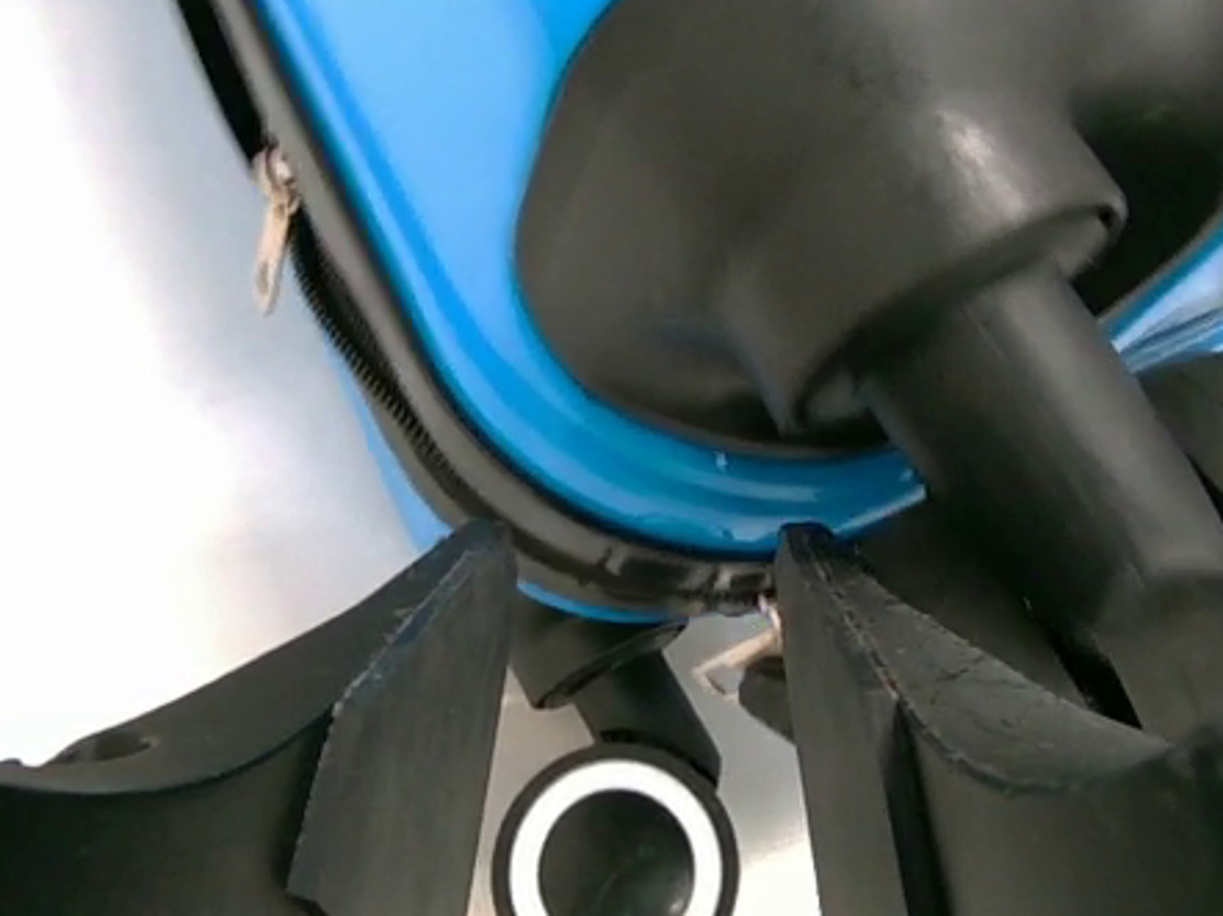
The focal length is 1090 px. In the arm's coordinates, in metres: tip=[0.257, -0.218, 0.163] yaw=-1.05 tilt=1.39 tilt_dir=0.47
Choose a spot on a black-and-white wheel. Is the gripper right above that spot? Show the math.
Black-and-white wheel: pixel (612, 856)
Where the gripper would land: (519, 756)
Offset right in the picture ≈ 0.023 m
Offset up in the picture ≈ -0.026 m
Picture right, in the arm's axes = (cos(yaw), sin(yaw)) = (cos(-1.05), sin(-1.05)) = (0.498, -0.867)
Picture up, in the arm's axes = (-sin(yaw), cos(yaw)) = (0.867, 0.498)
Move = offset right × picture right + offset up × picture up = 0.023 × (0.498, -0.867) + (-0.026) × (0.867, 0.498) = (-0.011, -0.033) m
Goal = tip + move = (0.257, -0.218) + (-0.011, -0.033) = (0.246, -0.251) m
Length of the move = √((-0.011)² + (-0.033)²) = 0.035 m
Lined up (within 0.02 m)? 0.035 ≥ 0.02, so no
